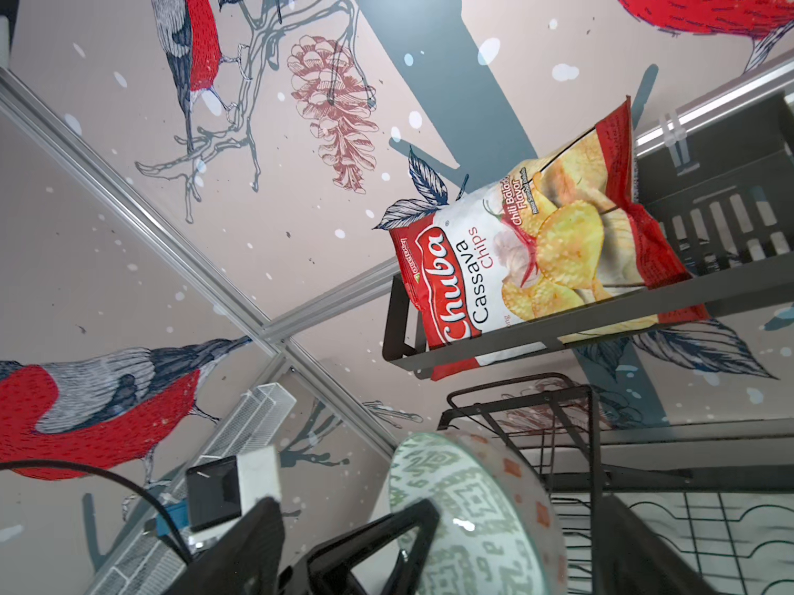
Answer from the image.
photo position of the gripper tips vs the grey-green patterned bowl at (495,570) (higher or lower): higher
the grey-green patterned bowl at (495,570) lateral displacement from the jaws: right: 0.04 m
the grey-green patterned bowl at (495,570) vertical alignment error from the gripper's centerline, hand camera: down: 0.14 m
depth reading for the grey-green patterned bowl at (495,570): 0.21 m
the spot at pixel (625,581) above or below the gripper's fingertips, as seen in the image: below
